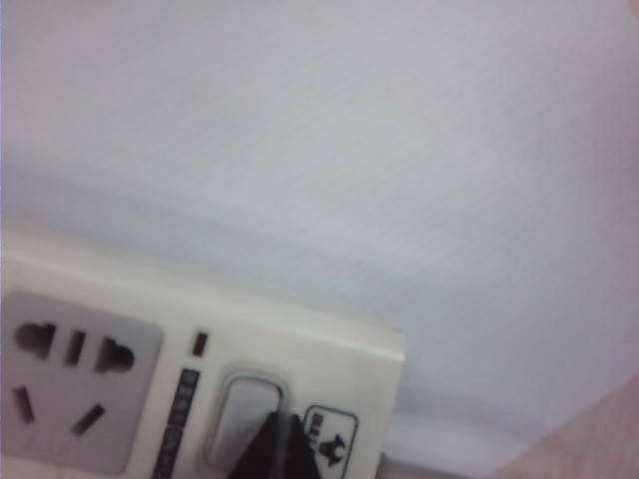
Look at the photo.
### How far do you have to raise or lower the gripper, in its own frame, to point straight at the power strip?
up by 0.005 metres

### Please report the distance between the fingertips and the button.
roughly 0.012 metres

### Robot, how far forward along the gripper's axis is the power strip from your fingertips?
roughly 0.009 metres

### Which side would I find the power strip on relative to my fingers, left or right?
left

